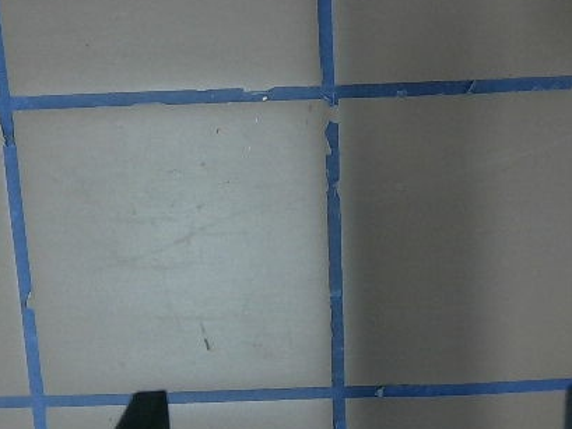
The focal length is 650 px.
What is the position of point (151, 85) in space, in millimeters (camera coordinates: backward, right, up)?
(-471, -98, 94)

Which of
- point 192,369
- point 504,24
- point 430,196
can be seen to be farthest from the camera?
point 192,369

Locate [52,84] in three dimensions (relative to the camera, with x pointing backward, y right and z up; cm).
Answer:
(-47.4, -17.0, 9.5)

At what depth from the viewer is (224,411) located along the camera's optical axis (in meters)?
0.533

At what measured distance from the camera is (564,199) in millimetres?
480

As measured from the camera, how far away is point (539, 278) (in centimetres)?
49.6

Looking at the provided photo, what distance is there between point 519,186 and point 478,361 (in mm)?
143

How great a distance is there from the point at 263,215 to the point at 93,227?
130 mm

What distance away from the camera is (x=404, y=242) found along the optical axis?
0.493 metres

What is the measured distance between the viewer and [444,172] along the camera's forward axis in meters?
0.479

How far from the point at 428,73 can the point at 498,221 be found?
4.90 inches

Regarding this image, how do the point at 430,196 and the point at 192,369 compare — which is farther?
the point at 192,369

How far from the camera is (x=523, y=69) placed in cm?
45.7

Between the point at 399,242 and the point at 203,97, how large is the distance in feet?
0.599

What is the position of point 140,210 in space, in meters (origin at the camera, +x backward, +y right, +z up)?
(-0.495, -0.109, 0.003)

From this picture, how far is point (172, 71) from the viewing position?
0.468 meters

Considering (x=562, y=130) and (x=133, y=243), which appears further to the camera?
(x=133, y=243)

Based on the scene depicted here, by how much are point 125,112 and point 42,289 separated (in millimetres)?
155

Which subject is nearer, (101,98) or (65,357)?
(101,98)

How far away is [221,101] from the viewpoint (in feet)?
1.548

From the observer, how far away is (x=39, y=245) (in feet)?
1.657

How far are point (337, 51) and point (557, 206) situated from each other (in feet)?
0.662

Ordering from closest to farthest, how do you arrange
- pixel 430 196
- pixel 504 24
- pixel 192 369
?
pixel 504 24 < pixel 430 196 < pixel 192 369
